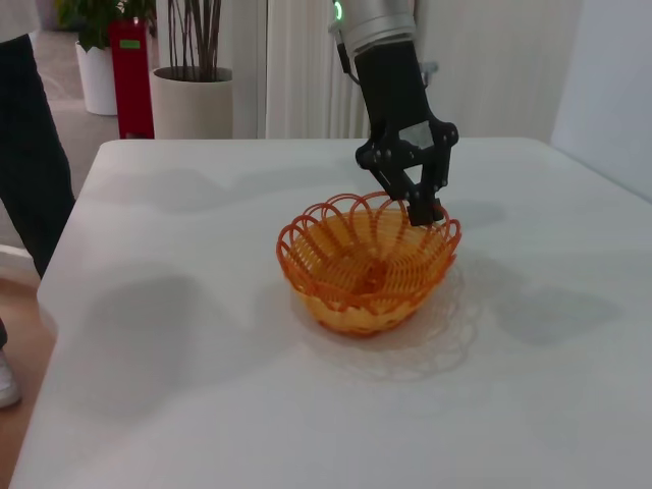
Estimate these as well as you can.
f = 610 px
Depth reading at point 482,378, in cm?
38.6
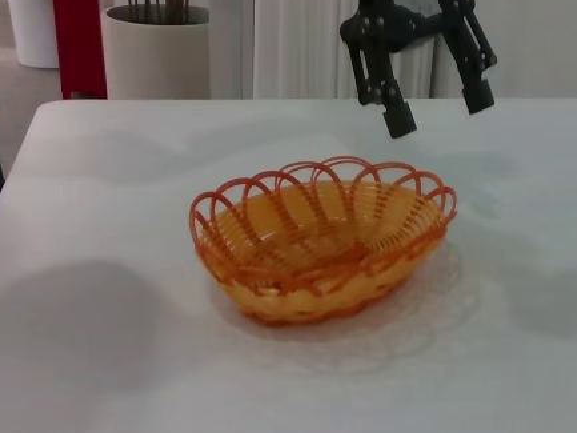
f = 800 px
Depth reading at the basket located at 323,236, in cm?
53.2
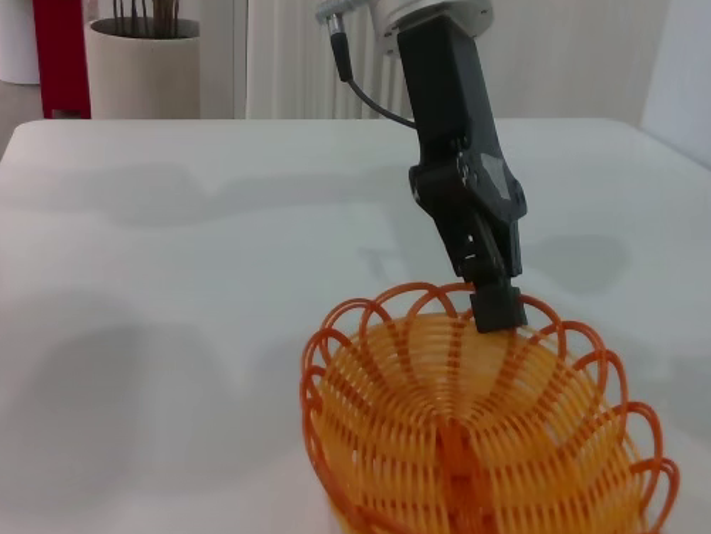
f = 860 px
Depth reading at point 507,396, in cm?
38.1
